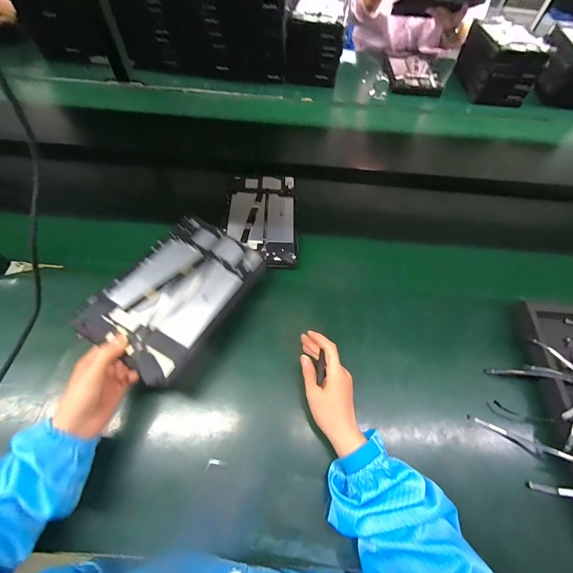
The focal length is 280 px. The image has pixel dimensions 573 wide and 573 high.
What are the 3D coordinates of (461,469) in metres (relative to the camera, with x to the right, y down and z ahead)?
(0.249, 0.259, 0.403)

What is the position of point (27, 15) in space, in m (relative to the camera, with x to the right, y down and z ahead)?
(-0.724, -0.759, 0.797)

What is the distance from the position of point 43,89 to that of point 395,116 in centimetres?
125.5

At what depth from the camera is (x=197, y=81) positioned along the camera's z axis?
2.938 feet

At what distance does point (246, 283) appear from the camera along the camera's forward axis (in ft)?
1.48

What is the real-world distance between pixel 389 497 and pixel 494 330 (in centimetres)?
35.1

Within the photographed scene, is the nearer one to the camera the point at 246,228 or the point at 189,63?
the point at 246,228

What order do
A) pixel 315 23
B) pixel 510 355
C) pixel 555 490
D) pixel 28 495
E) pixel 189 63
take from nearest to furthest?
pixel 28 495, pixel 555 490, pixel 510 355, pixel 315 23, pixel 189 63

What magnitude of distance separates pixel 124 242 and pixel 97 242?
64mm

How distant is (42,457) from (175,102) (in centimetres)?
92.7

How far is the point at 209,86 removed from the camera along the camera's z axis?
0.91 meters

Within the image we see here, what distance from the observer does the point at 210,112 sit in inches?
33.50

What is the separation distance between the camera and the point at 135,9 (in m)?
0.73

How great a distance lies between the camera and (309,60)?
84.4cm

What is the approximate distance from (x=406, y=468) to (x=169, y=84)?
1120 mm

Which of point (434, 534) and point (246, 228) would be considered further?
point (246, 228)

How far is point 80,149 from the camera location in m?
0.82

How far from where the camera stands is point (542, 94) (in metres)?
0.87

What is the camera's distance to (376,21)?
98.6 centimetres

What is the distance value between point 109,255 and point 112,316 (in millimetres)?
488

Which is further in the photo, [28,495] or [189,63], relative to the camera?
[189,63]

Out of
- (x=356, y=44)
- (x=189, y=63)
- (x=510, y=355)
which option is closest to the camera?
(x=510, y=355)

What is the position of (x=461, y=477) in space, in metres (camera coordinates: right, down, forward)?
(0.246, 0.267, 0.399)
